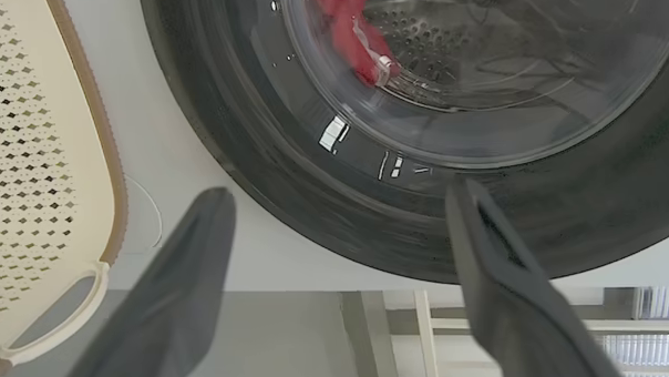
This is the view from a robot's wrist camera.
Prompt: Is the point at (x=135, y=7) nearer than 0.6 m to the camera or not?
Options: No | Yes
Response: Yes

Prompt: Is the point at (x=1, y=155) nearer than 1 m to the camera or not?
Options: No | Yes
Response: Yes

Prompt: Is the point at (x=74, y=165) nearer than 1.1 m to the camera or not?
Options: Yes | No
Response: Yes

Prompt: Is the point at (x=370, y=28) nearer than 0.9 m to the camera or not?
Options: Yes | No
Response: Yes

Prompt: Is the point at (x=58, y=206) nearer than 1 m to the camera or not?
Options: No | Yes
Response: Yes

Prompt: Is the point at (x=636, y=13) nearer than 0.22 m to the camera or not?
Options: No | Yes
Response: No

